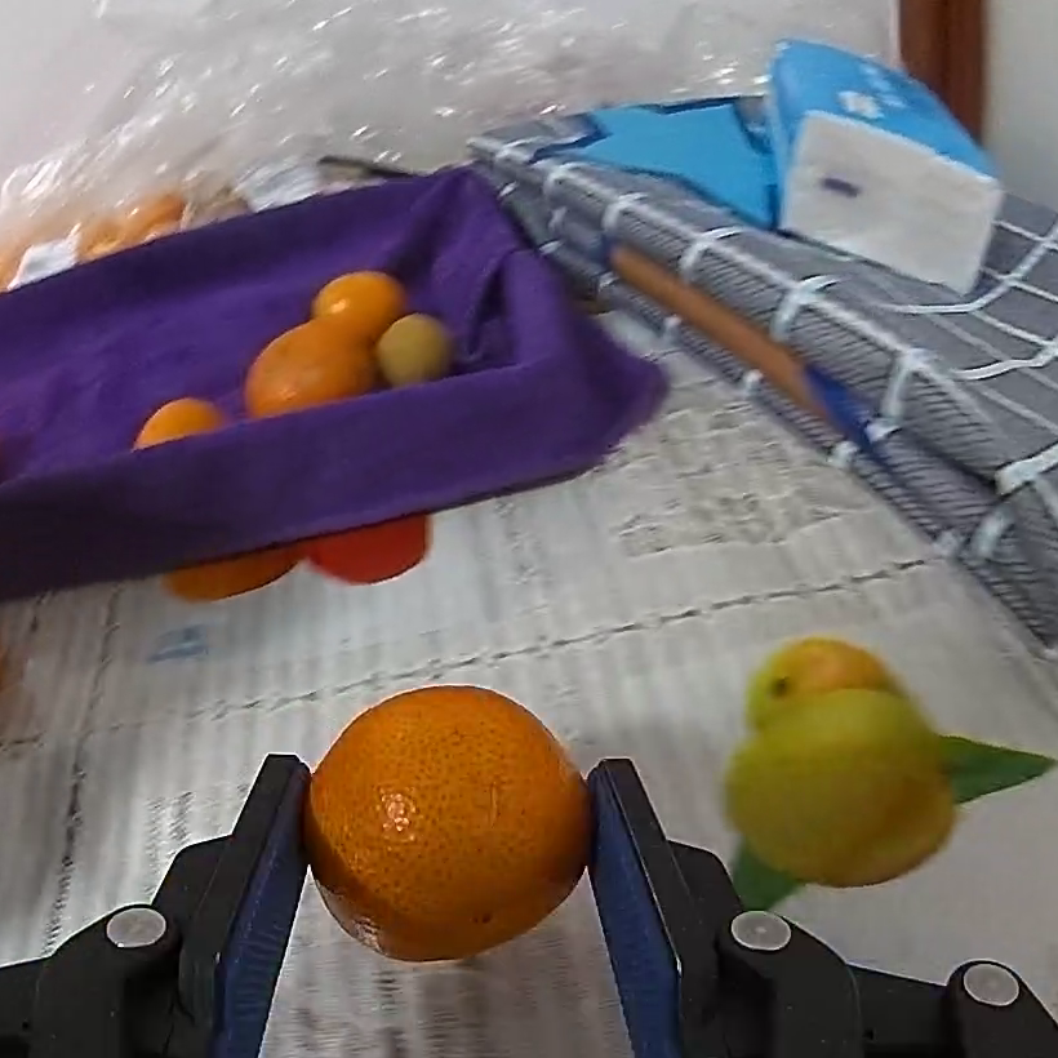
What would you say the width of the orange at (450, 813) is?
(1) 6.1 cm
(2) 3.9 cm
2
Compare the depth of the purple towel at (63, 364) and the orange at (450, 813); which is closer to the camera?
(1) the orange
(2) the purple towel
1
